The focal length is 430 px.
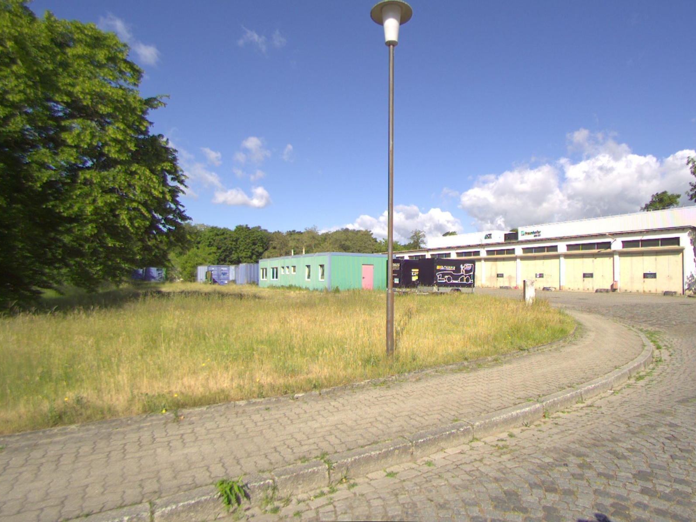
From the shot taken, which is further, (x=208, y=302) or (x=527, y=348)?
(x=208, y=302)

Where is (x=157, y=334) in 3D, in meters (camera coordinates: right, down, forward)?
(-3.47, 1.29, 8.01)

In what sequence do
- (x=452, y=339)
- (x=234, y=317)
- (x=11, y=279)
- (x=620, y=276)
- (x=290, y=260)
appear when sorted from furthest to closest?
(x=620, y=276), (x=290, y=260), (x=11, y=279), (x=234, y=317), (x=452, y=339)

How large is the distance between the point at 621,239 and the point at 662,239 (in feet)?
11.0

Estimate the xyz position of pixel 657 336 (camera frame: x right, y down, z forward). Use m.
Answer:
(7.98, 1.87, 10.58)

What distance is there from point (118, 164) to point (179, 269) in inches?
2233

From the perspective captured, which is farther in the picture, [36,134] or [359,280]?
[359,280]

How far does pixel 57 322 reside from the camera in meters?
8.72

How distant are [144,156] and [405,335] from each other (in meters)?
11.3

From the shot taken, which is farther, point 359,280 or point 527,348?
point 359,280

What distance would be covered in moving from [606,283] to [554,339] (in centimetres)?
3838

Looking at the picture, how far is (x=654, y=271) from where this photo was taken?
37.0 metres

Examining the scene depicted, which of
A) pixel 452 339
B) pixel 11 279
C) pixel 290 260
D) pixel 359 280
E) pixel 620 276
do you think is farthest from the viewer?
pixel 620 276

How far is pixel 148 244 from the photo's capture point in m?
17.0

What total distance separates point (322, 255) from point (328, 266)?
1053mm

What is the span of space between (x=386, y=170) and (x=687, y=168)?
4205 cm

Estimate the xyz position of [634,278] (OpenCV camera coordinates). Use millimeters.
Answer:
(26822, 1594, 38598)

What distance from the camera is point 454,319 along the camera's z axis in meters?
10.2

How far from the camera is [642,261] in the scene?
37910 millimetres

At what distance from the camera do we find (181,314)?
11009 mm

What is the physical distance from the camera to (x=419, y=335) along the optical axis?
8.02 m

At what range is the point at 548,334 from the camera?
896 centimetres

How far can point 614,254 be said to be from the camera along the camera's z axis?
132ft
